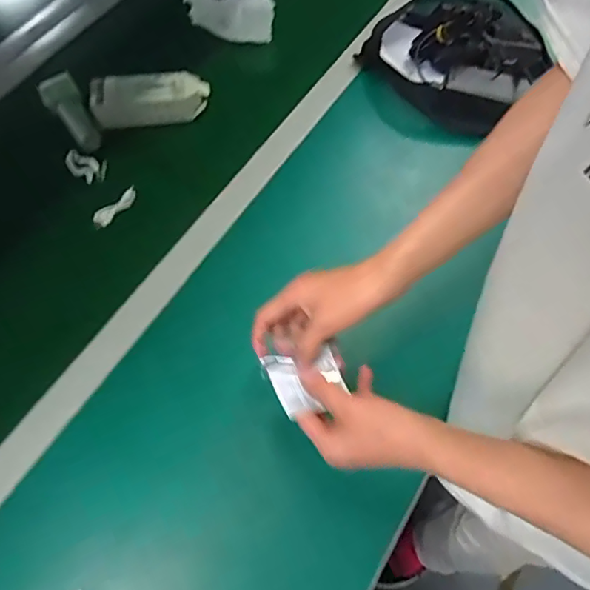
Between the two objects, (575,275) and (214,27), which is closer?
(575,275)

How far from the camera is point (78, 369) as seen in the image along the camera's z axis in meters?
0.584

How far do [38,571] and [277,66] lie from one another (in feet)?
3.467

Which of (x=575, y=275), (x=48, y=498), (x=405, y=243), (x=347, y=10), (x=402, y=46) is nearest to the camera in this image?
(x=575, y=275)

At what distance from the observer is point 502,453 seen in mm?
357

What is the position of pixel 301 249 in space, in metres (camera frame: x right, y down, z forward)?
(0.008, -0.057, 0.655)

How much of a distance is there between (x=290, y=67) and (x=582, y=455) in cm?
109.4

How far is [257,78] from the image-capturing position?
1176 millimetres

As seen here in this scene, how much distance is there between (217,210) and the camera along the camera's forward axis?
0.661 metres

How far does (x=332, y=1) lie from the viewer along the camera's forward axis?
1136 millimetres

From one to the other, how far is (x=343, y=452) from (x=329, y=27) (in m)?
1.061

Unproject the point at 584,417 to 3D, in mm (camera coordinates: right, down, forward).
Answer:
(177, 75, 313)

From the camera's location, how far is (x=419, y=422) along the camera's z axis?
0.392m

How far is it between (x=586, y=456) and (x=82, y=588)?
0.451m

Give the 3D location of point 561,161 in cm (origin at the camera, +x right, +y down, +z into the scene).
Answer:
(16.3, -8.2, 31.7)

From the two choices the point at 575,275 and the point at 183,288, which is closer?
the point at 575,275

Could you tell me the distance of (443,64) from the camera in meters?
0.771

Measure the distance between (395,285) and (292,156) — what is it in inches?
13.64

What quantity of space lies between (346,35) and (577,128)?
3.463ft

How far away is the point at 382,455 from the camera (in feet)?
1.318

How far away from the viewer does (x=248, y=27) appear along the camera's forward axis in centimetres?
78.5

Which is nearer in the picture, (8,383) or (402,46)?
(8,383)

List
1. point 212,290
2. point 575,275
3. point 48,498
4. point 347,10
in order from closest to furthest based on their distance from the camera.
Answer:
point 575,275
point 48,498
point 212,290
point 347,10
